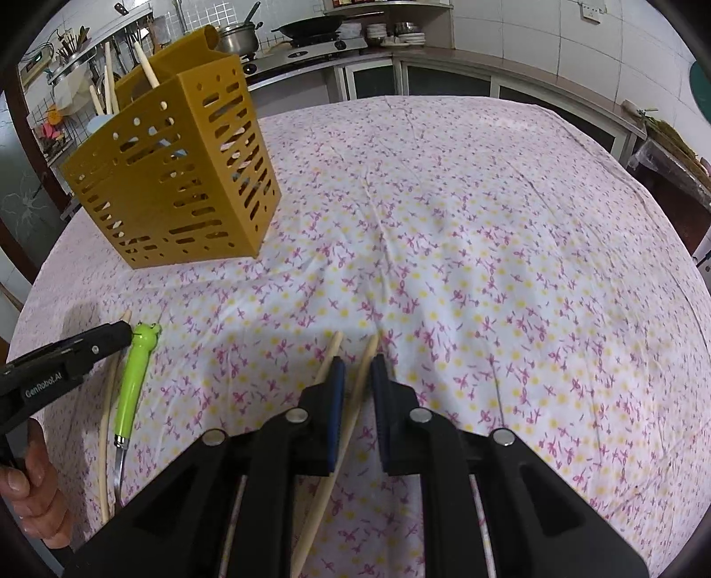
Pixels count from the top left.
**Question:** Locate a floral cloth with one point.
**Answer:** (489, 231)

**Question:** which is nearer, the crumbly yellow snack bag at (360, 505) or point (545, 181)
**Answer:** no crumbly yellow snack bag in this image

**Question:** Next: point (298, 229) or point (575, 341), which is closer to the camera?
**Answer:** point (575, 341)

